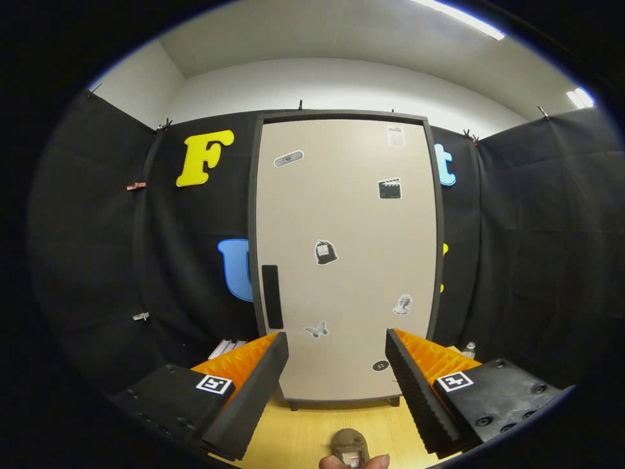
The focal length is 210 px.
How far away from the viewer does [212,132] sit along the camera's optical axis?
2.892ft

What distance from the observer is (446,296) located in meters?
0.962

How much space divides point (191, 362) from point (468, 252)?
5.564ft

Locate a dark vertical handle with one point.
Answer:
(271,296)

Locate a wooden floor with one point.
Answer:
(306, 430)

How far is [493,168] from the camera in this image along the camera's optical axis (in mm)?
797

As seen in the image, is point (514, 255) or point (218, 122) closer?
point (514, 255)

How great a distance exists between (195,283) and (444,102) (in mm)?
1912

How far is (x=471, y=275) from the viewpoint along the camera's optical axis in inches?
37.36

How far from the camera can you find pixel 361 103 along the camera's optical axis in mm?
951

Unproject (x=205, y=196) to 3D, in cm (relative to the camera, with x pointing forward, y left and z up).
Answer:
(88.5, 49.6, 20.2)

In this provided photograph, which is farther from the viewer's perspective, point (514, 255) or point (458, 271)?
point (458, 271)

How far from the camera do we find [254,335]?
87.8cm

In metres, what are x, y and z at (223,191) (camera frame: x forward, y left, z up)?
(0.889, 0.403, 0.220)

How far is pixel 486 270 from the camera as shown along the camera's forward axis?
0.851 metres

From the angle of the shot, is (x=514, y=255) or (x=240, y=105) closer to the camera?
(x=514, y=255)

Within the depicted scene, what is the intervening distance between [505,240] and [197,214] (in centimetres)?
149.6

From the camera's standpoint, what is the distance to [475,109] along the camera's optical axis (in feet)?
3.148

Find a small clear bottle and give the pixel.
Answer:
[469, 350]

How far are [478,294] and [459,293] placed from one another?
11.8cm

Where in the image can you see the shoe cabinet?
[345,260]
